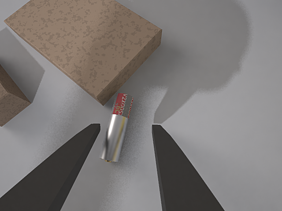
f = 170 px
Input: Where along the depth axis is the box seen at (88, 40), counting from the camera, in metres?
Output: approx. 0.136 metres
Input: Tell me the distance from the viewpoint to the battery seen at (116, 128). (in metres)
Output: approx. 0.119 metres
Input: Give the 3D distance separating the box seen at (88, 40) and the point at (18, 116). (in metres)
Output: approx. 0.087 metres
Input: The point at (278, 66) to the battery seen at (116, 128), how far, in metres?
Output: approx. 0.149 metres
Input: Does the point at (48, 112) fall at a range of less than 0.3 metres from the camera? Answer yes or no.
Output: yes
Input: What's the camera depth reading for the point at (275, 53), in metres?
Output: approx. 0.149 metres
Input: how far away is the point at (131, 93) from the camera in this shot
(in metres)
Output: approx. 0.142 metres
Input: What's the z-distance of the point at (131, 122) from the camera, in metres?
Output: approx. 0.134 metres
